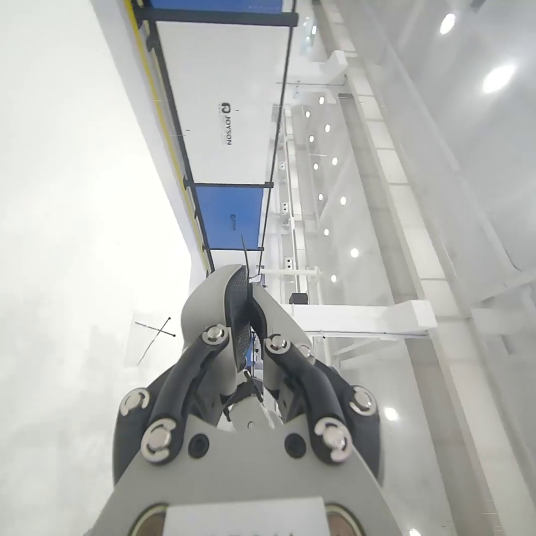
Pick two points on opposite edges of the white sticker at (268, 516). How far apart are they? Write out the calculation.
True size ~ 3.3 cm
Edge pixels: (166, 516), (326, 516)
Size in the image = 326 - 166 = 160 px
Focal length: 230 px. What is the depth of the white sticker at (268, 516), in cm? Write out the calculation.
Depth = focal length * true size / size in the image = 230 * 3.3 / 160 = 4.7 cm
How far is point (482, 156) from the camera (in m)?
2.71
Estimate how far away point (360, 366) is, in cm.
427.1
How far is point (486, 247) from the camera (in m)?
2.77
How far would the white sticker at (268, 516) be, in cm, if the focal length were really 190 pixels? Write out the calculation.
Depth = focal length * true size / size in the image = 190 * 3.3 / 160 = 3.9 cm
